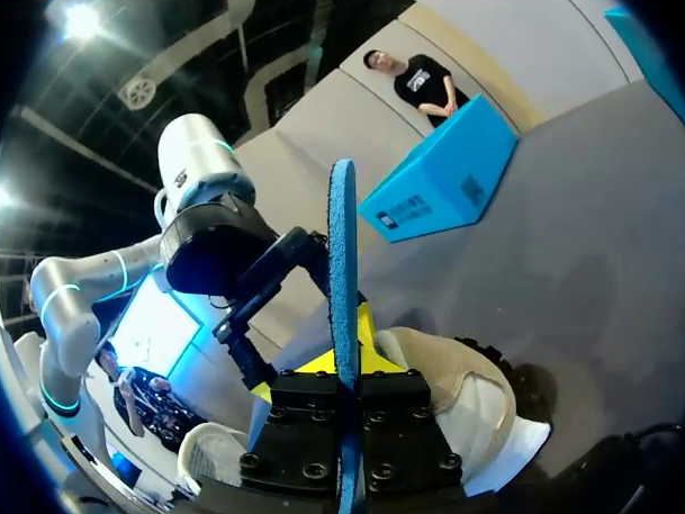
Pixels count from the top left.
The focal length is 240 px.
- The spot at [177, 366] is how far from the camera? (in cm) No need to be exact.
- 147 cm.
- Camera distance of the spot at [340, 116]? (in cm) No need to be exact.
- 174 cm.
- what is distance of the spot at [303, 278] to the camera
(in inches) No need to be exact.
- 64 in.
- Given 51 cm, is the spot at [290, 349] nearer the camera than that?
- No.
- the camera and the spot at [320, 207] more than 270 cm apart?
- No.
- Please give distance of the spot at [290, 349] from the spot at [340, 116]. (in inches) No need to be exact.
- 71 in.
